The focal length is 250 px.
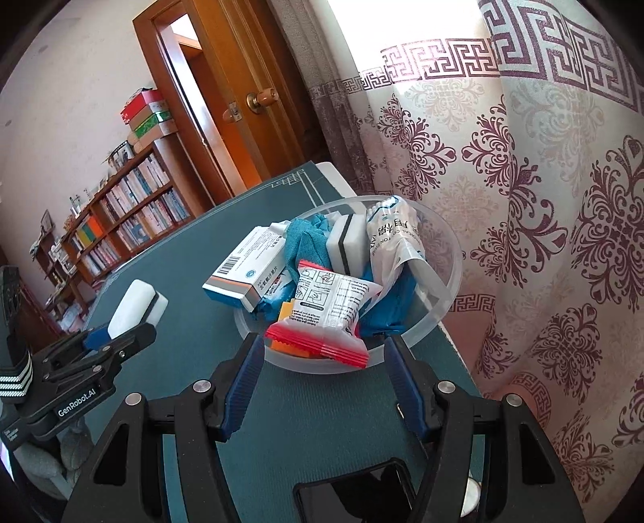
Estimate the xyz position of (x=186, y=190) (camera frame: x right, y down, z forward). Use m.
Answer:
(-0.773, -0.465, 1.206)

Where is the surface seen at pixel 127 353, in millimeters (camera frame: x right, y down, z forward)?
(-143, 59, 132)

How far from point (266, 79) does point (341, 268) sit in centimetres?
75.3

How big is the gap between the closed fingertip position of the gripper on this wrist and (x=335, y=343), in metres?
0.021

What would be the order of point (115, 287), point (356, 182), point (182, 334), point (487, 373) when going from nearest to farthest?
1. point (487, 373)
2. point (182, 334)
3. point (115, 287)
4. point (356, 182)

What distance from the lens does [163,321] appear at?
1.057ft

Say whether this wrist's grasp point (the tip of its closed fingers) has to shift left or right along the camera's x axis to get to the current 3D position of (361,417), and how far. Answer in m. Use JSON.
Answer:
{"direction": "right", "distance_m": 0.027}

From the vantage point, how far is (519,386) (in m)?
0.263

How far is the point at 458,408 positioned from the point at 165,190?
5.215 feet

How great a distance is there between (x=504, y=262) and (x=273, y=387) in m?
0.219

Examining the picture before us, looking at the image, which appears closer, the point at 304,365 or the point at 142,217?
the point at 304,365

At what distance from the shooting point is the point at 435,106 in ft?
0.697

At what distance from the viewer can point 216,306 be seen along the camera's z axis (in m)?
0.302

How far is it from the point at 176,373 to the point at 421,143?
0.405m

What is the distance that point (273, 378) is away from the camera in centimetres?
20.1

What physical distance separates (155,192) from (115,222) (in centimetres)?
50.7

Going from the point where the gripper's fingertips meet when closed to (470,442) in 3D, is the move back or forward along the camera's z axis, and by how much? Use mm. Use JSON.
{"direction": "back", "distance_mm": 83}

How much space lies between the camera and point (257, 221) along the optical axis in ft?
1.438

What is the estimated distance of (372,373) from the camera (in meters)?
0.177

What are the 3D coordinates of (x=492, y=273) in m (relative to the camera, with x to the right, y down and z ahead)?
(0.277, 0.001, 0.336)

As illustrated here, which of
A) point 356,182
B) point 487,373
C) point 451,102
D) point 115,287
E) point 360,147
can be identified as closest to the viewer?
point 451,102

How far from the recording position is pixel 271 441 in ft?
0.517

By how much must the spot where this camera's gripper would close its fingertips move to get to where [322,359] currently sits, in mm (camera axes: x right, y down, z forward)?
(-1, 22, 30)

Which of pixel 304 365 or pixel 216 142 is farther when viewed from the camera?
pixel 216 142

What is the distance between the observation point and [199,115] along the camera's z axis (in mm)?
1136

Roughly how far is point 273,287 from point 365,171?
74.1cm
